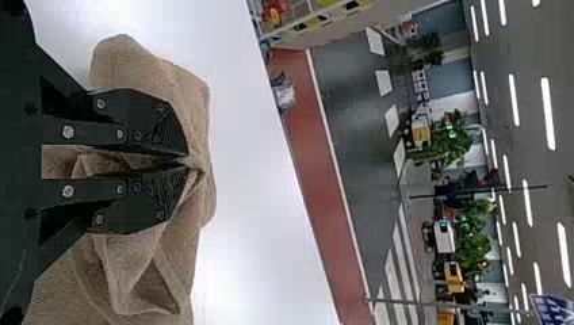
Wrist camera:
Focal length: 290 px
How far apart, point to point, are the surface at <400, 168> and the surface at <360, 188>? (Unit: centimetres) 366.5 centimetres.
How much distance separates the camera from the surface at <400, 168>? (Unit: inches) 280.9 inches.
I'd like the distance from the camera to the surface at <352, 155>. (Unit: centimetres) 383.1 centimetres.
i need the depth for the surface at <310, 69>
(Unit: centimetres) 299.0 centimetres.
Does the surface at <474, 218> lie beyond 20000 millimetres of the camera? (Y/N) N.
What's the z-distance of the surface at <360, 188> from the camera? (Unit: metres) 3.928 metres.
